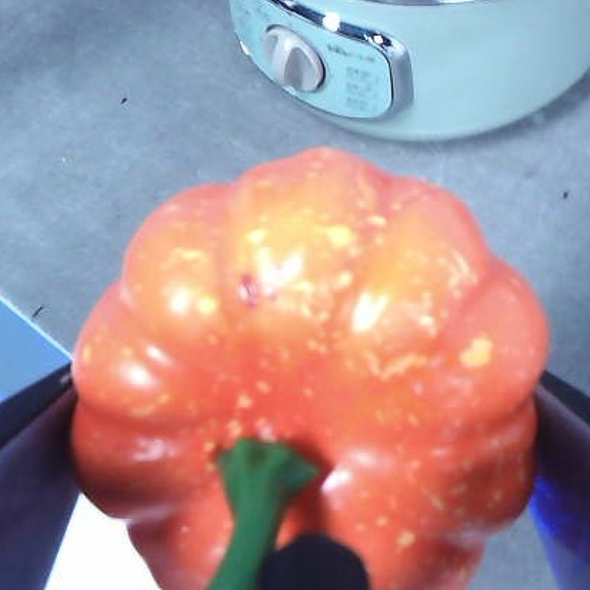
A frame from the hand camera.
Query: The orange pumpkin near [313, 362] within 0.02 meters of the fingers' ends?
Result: no
